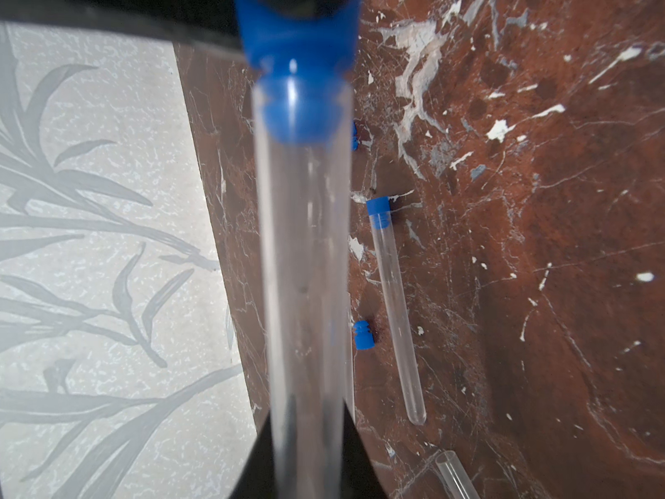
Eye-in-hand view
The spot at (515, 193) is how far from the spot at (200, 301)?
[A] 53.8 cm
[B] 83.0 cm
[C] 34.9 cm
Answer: A
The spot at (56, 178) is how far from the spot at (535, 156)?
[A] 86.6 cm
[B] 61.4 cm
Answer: B
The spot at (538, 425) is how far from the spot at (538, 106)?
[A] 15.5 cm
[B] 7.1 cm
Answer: A
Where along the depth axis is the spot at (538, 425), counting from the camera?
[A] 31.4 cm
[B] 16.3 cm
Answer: B
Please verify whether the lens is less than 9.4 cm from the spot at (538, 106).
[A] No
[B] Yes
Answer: A
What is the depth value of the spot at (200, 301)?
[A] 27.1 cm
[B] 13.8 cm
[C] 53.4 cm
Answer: C
